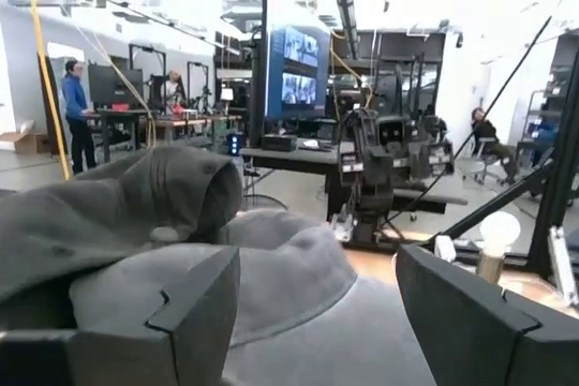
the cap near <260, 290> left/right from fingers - 0.02 m to the left
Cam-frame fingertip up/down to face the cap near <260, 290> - Down
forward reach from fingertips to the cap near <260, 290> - 0.05 m
